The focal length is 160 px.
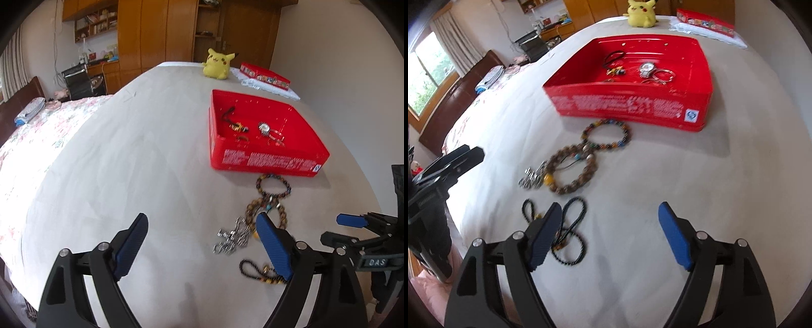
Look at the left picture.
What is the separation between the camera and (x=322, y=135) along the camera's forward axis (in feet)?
1.44

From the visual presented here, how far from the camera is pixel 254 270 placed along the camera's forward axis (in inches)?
6.36

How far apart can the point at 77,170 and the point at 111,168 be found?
3.31 inches

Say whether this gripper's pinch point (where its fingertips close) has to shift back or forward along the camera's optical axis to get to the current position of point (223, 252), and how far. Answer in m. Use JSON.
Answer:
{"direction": "forward", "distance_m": 0.047}

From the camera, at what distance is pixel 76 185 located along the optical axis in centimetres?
21.4

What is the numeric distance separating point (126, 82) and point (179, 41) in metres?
1.02

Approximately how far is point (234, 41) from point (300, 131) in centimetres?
257.3

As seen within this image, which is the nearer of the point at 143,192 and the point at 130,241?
the point at 130,241

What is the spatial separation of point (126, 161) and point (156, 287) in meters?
0.22

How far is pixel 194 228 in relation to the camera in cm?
19.7

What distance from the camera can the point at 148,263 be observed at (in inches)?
6.16

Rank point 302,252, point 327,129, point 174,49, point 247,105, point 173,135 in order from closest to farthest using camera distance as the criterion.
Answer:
1. point 302,252
2. point 173,135
3. point 247,105
4. point 327,129
5. point 174,49

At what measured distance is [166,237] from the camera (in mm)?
183

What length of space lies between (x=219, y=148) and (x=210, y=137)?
0.09m

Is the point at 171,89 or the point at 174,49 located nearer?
the point at 171,89

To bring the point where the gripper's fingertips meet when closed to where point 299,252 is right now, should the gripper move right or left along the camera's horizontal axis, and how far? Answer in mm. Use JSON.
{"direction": "right", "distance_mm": 52}

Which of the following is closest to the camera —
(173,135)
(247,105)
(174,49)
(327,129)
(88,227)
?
(88,227)

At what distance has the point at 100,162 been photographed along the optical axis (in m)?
0.26

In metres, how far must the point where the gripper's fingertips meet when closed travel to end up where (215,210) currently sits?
0.09

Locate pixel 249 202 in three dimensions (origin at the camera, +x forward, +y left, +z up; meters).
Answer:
(0.231, -0.075, -0.049)

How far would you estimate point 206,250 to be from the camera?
0.583ft

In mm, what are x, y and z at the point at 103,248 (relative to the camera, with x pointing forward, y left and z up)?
(63, 53, -41)

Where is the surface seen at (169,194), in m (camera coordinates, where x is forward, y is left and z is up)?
(0.228, 0.050, -0.034)

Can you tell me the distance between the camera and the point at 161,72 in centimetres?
70.4

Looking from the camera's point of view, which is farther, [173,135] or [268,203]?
[173,135]

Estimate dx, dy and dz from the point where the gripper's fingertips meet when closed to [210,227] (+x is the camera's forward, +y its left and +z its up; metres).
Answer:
(0.069, -0.011, -0.040)

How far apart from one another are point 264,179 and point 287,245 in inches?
8.18
